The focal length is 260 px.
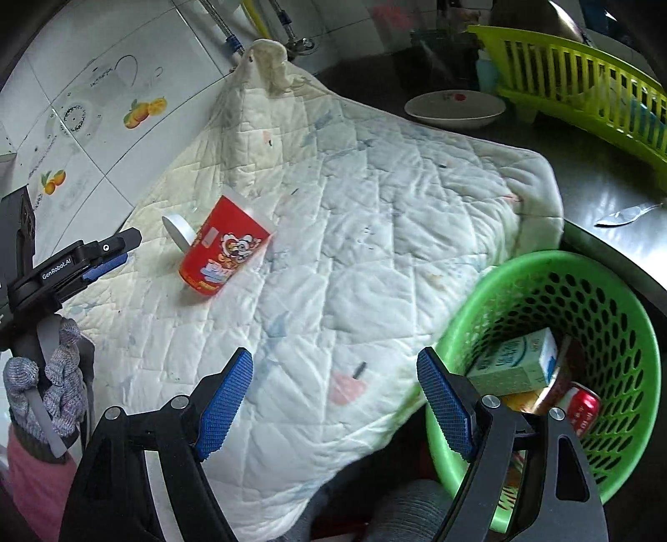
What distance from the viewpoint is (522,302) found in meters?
0.24

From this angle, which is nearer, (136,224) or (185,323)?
(185,323)

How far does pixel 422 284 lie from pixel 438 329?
39 millimetres

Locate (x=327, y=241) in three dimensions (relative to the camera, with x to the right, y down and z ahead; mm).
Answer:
(-6, -44, 266)

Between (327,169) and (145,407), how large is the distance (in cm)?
42.0

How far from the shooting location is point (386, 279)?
213 millimetres

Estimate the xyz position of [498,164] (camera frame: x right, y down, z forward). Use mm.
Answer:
(193, -139, 229)

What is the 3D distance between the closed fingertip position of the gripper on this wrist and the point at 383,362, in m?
0.06

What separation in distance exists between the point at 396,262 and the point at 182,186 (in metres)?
0.46

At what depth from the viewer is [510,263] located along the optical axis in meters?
0.21

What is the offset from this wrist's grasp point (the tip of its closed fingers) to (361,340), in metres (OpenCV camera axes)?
(0.021, 0.006, 0.063)

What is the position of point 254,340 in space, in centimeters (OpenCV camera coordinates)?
(-7.4, 5.3, 23.0)

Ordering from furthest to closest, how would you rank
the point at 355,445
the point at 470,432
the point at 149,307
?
the point at 149,307
the point at 355,445
the point at 470,432

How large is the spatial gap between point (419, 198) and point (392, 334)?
5.90 inches

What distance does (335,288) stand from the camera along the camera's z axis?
0.23 m

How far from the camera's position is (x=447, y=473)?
0.460 feet

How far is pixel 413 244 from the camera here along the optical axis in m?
0.22

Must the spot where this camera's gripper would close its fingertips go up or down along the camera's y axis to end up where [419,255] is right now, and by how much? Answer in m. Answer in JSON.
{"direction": "up", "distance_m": 0.061}

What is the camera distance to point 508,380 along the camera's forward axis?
22.5 cm

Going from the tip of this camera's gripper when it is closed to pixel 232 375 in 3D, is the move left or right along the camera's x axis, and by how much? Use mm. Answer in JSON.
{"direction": "left", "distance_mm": 41}

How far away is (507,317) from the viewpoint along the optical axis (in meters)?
0.26

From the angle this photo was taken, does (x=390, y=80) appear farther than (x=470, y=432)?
Yes

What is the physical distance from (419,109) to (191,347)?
0.51 meters

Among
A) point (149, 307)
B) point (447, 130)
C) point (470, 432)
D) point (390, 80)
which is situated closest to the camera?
point (470, 432)

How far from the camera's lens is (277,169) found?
428mm

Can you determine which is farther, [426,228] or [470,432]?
[426,228]

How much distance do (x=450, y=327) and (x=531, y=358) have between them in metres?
0.12
